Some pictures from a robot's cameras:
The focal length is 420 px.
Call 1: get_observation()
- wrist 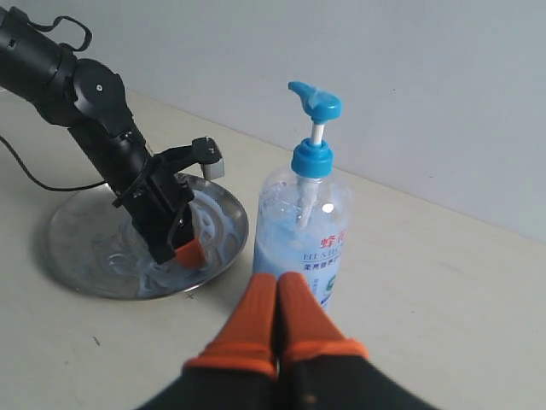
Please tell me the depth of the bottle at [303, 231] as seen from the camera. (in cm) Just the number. 36.5
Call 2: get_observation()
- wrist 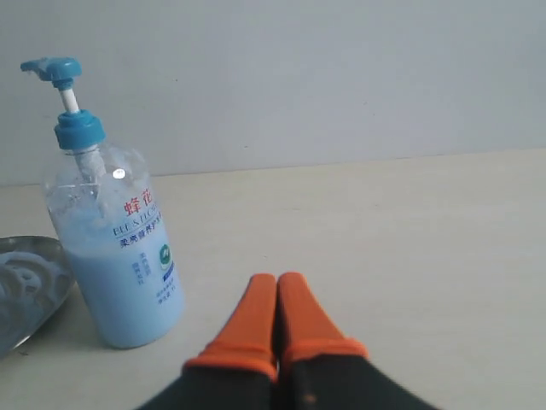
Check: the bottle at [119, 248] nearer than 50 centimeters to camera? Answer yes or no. Yes.
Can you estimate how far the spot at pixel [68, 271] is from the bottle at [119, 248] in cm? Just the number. 21.4
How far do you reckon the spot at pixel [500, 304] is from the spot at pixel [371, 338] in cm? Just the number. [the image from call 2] 13.1
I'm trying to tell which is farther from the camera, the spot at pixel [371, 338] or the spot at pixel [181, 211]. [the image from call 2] spot at pixel [181, 211]
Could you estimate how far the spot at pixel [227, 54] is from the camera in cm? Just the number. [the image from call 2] 63.9
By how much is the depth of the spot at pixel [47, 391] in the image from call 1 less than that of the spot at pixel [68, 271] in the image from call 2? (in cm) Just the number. 13.6
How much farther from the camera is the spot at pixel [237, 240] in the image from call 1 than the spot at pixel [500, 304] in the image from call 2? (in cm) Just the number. 16.5
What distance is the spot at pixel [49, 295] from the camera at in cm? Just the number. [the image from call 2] 48.9
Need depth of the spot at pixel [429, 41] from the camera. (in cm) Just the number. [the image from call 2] 60.8
